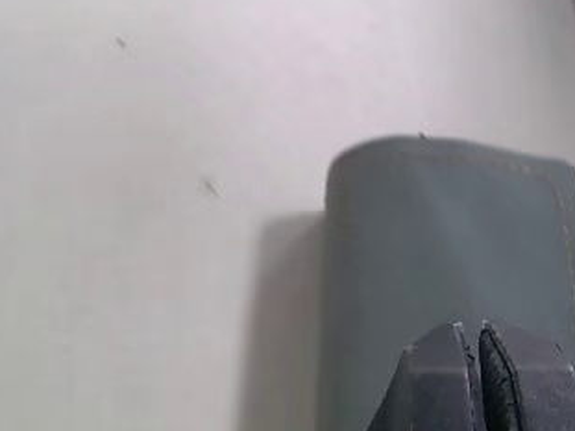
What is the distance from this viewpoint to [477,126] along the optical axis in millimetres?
202

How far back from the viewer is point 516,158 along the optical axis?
150 millimetres

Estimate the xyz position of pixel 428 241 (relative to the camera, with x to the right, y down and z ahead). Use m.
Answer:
(0.027, 0.005, 0.136)

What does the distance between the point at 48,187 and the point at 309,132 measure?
6.2 centimetres

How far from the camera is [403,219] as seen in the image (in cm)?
13.8

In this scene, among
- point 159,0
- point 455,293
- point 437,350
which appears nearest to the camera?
point 437,350

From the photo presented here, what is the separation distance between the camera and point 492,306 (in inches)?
5.21

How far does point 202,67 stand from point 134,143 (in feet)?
0.097

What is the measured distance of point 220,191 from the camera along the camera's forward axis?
0.555 ft

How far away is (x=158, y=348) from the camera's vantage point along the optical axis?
0.147 m

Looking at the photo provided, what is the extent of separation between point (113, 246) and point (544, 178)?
91 millimetres

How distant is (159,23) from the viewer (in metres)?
0.191

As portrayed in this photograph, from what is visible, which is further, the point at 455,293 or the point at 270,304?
the point at 270,304

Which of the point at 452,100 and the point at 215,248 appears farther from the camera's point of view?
the point at 452,100

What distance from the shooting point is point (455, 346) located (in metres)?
0.079

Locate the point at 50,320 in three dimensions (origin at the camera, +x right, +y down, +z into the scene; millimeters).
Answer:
(-44, 20, 145)

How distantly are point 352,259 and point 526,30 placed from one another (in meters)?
0.135

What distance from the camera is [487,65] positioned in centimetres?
21.7

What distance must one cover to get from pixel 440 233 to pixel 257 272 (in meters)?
0.044

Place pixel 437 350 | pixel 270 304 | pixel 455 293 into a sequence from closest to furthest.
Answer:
1. pixel 437 350
2. pixel 455 293
3. pixel 270 304

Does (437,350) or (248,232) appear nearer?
(437,350)

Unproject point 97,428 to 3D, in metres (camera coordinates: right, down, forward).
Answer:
(-0.034, 0.039, 0.136)

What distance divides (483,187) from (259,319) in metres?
0.054
